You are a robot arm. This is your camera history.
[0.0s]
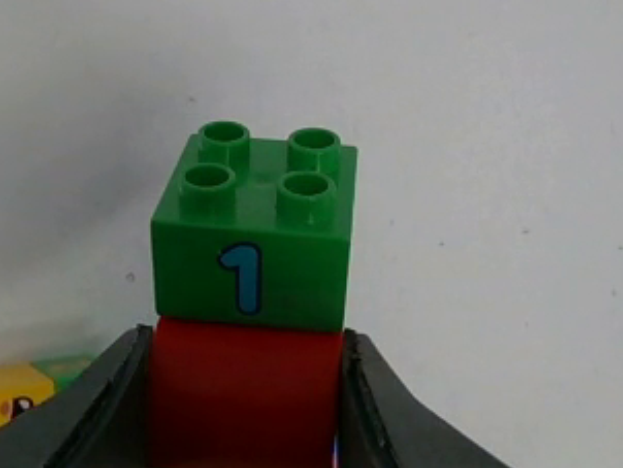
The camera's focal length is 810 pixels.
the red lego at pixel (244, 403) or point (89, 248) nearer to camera the red lego at pixel (244, 403)
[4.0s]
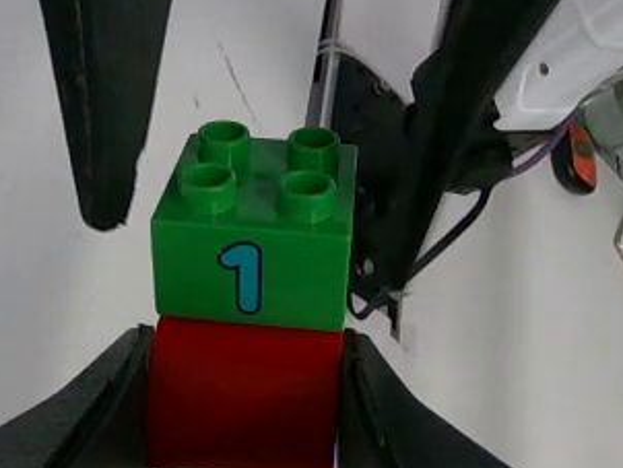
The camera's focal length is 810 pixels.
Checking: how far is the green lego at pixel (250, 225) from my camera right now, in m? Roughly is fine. 0.12 meters
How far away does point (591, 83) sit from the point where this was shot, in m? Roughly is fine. 0.45 meters
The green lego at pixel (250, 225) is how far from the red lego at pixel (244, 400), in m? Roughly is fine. 0.03 meters
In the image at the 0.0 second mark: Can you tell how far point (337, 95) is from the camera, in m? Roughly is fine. 0.31 meters
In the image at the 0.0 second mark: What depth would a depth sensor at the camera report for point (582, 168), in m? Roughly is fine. 0.38 meters
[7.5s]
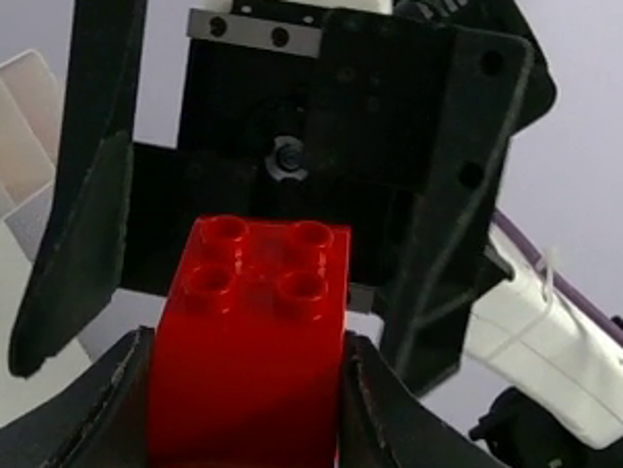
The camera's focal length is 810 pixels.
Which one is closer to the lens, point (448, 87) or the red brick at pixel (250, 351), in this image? the red brick at pixel (250, 351)
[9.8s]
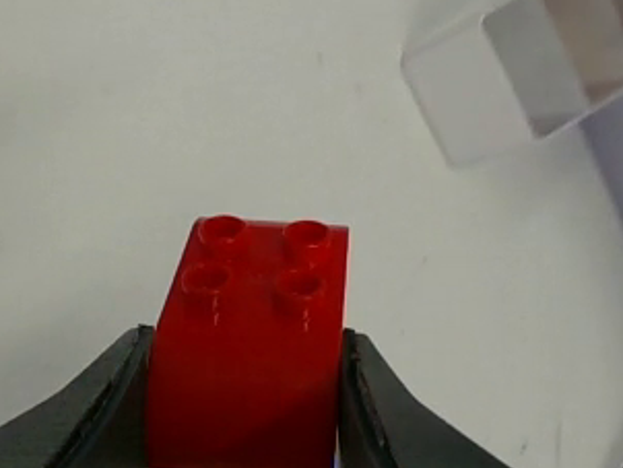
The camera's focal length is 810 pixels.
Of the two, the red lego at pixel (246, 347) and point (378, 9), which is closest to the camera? the red lego at pixel (246, 347)
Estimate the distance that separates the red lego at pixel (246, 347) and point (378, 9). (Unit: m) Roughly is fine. 0.48 meters
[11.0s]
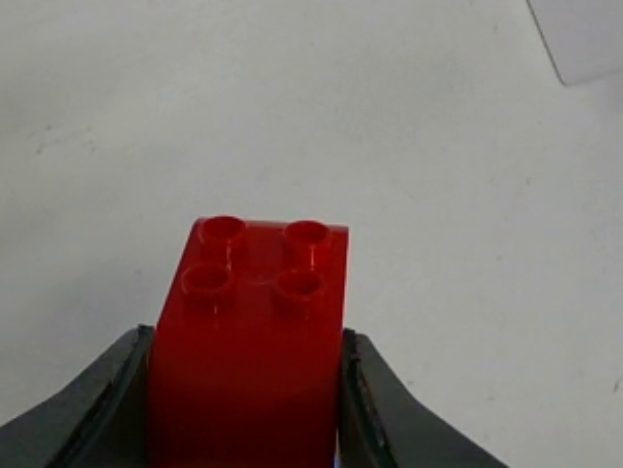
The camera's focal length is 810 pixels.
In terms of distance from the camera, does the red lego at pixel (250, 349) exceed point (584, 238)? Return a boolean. false
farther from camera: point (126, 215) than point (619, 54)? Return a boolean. false
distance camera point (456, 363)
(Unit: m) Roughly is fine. 0.46 meters
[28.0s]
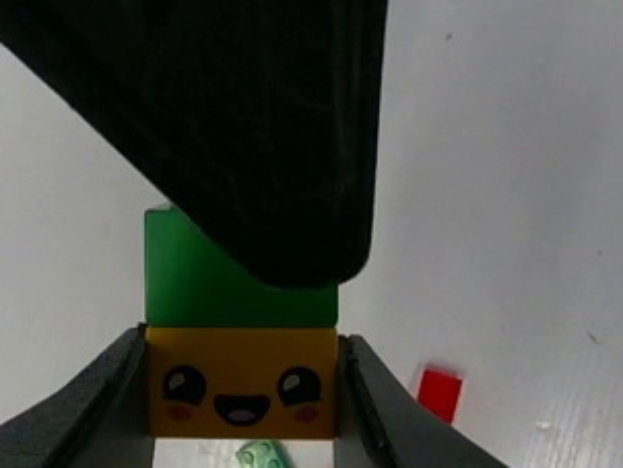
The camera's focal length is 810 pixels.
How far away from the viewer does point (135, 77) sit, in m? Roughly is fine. 0.08 meters
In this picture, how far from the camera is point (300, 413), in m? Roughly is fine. 0.13 meters
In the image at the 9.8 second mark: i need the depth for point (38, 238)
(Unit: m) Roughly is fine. 0.36 meters
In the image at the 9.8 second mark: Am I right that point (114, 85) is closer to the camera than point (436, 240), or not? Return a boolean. true
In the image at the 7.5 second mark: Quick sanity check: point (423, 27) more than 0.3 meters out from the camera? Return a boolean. false
